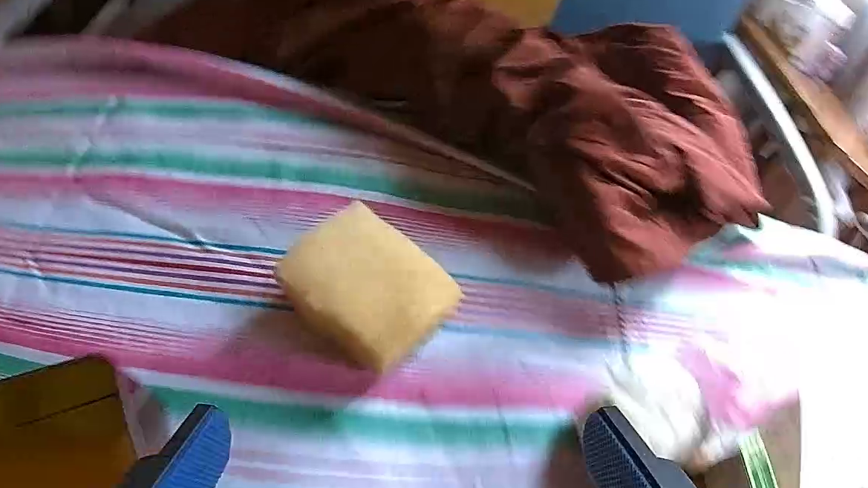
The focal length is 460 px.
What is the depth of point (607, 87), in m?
0.227
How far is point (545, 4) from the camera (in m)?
0.650
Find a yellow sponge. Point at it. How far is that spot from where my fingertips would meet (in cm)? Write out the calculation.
Where the fingertips would meet: pixel (404, 397), depth ≈ 13.1 cm
Yellow sponge: pixel (356, 276), depth ≈ 18.9 cm
Ahead = object depth - fingertip depth = 18.9 - 13.1 = 5.8 cm
Right of the fingertips ≈ -2.0 cm
Down from the fingertips ≈ -3.6 cm
Straight-line distance = sqrt(ahead^2 + right^2 + down^2) = sqrt(5.8^2 + (-2.0)^2 + (-3.6)^2) = 7.1 cm
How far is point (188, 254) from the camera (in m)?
0.215
